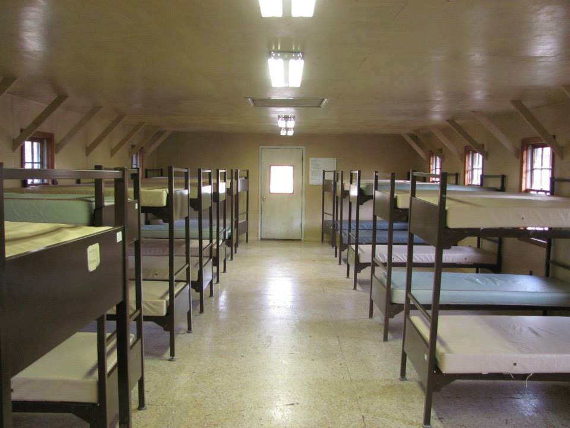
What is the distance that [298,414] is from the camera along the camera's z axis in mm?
3072

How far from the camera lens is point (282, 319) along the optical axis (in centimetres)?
505

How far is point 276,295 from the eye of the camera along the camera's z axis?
237 inches

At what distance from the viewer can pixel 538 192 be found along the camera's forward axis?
5.51 m

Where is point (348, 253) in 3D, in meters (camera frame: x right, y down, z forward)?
(0.98, 0.61, 7.04)

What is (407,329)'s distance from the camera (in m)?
3.53

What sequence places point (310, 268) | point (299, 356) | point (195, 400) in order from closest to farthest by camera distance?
point (195, 400), point (299, 356), point (310, 268)

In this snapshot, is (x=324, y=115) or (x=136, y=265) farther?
(x=324, y=115)

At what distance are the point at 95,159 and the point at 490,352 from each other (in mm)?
6183

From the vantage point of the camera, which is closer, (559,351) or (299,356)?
(559,351)

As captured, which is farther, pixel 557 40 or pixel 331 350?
pixel 331 350

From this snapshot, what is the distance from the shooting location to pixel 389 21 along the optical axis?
249cm

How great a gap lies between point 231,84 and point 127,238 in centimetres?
226

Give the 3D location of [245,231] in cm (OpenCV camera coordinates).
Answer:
(-86, 38, 995)

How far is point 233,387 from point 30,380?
4.92 ft

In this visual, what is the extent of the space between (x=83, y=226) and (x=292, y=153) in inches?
339

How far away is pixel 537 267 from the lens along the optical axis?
5.54 metres

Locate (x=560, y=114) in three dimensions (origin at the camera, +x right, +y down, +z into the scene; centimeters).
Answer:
(303, -109, 504)

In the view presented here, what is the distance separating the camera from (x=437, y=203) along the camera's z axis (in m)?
2.88

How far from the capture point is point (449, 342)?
2975 mm

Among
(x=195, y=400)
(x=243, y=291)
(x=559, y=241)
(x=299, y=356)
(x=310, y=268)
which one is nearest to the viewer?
(x=195, y=400)

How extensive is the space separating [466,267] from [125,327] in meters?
5.08

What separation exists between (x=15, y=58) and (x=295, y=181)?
304 inches
